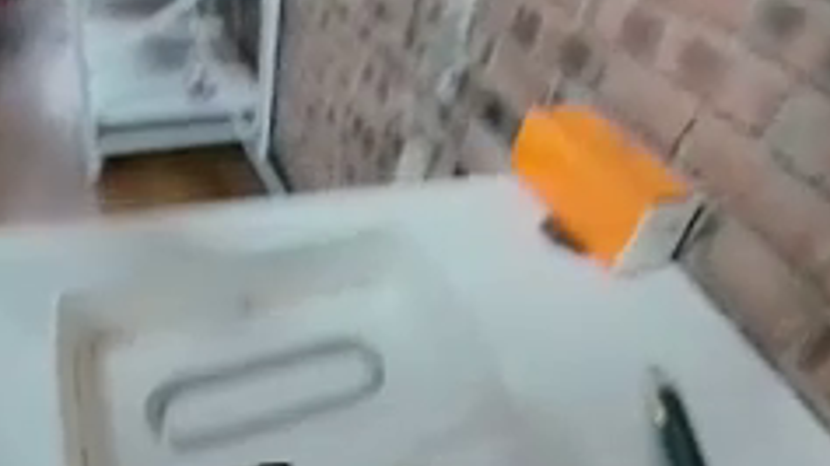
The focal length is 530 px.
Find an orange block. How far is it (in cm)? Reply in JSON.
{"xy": [625, 208], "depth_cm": 46.8}
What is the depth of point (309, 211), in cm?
48.0
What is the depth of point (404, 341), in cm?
37.5
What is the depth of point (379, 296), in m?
0.403
